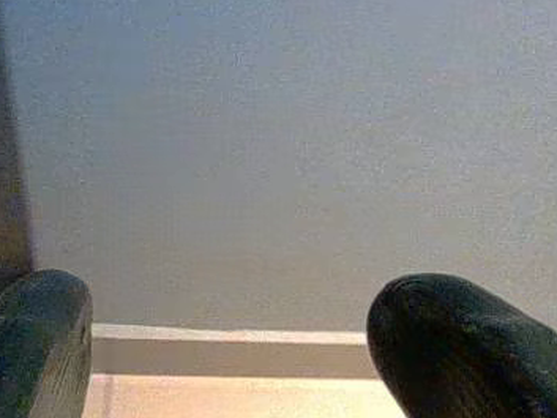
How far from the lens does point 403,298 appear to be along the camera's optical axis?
96mm

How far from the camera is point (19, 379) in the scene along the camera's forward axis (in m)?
0.063

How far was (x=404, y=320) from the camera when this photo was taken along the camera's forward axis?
9.3 cm

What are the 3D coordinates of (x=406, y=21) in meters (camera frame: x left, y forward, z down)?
(-0.128, 0.693, -0.190)

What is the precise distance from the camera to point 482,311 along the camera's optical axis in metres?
0.082

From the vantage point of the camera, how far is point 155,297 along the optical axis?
2.905 ft

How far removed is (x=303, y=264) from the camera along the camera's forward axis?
0.879 m

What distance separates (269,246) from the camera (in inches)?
33.57

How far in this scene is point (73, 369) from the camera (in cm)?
8.0

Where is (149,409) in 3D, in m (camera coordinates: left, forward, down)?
(0.190, 0.910, 0.296)

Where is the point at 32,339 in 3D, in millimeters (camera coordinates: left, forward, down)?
(27, 68, 15)

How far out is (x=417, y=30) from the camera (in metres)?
0.702
